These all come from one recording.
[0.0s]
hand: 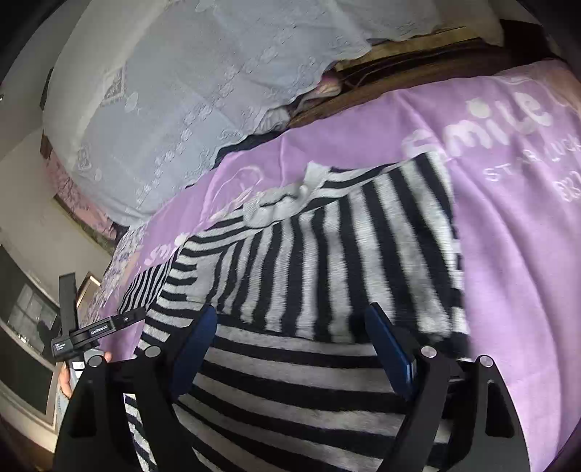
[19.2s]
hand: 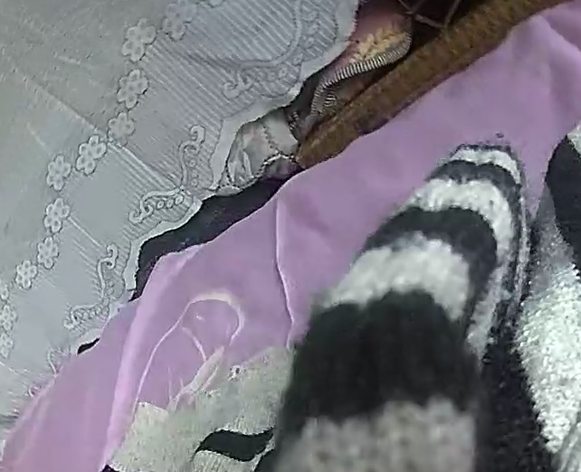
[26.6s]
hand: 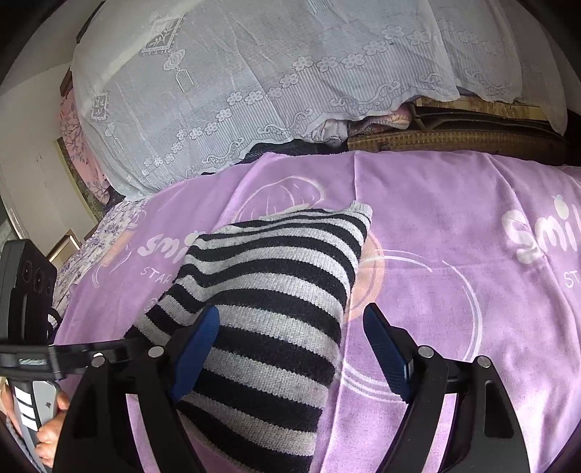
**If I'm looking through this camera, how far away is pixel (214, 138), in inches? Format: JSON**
{"result_in": 23.8}

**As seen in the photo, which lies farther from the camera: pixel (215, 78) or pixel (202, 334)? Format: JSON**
{"result": "pixel (215, 78)"}

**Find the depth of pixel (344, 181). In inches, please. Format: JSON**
{"result_in": 12.7}

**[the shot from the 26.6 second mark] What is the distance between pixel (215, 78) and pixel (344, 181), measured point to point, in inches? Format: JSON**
{"result_in": 19.9}

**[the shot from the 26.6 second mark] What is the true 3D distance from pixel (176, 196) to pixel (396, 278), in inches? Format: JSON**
{"result_in": 23.1}

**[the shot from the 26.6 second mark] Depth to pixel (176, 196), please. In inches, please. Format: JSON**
{"result_in": 22.0}

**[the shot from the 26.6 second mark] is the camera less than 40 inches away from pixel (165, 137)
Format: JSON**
{"result": true}

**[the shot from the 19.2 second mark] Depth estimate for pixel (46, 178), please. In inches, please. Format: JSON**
{"result_in": 28.2}

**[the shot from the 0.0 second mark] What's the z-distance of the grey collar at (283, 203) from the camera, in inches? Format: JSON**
{"result_in": 11.7}

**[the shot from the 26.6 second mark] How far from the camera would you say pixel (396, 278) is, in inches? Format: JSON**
{"result_in": 7.6}

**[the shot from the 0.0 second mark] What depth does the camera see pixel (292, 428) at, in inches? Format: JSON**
{"result_in": 4.1}

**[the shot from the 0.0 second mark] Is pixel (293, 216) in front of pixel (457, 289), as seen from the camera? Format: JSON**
{"result": false}

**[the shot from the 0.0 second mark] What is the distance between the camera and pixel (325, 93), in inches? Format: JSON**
{"result_in": 19.1}

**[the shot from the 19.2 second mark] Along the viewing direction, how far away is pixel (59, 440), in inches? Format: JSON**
{"result_in": 22.4}

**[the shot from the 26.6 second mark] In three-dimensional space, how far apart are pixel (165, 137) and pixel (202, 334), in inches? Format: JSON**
{"result_in": 30.9}

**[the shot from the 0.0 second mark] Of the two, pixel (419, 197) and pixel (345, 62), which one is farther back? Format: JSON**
{"result": "pixel (345, 62)"}

